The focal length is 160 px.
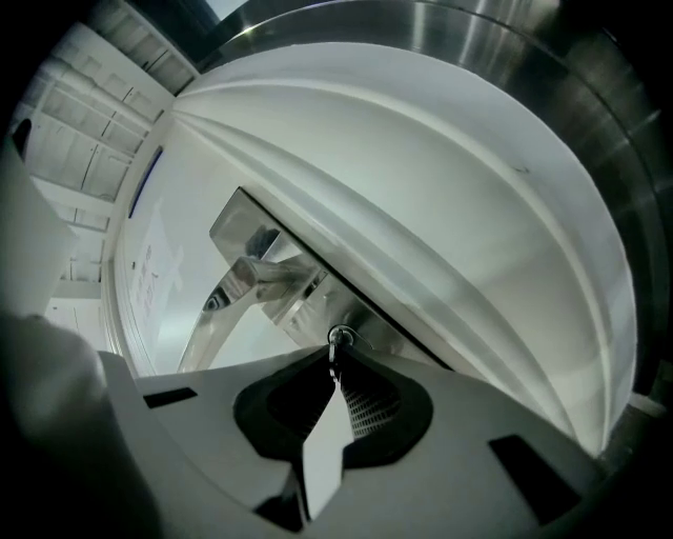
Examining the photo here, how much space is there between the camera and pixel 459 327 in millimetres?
81

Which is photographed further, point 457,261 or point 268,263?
point 268,263

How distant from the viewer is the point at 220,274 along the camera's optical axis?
0.525 ft

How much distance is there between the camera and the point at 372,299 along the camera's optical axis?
122mm

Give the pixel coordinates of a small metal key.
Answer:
(333, 352)

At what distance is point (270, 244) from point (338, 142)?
0.102 meters

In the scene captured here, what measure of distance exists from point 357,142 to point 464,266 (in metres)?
0.103

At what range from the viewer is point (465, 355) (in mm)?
84

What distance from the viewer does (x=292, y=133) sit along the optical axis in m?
0.105

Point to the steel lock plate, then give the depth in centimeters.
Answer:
[274, 245], 12.9 centimeters

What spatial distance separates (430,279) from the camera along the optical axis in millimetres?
86

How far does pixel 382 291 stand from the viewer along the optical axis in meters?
0.119

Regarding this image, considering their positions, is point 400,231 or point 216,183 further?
point 216,183

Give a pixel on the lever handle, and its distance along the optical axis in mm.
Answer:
[226,304], 76 mm

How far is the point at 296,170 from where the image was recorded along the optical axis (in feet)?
0.356

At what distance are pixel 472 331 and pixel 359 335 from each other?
7.8cm

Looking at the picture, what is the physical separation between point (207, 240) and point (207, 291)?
0.065 metres

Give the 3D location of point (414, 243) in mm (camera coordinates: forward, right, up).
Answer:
(87, 45, 15)

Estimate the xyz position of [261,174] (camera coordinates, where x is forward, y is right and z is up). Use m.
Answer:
(0.120, -0.069, 0.084)
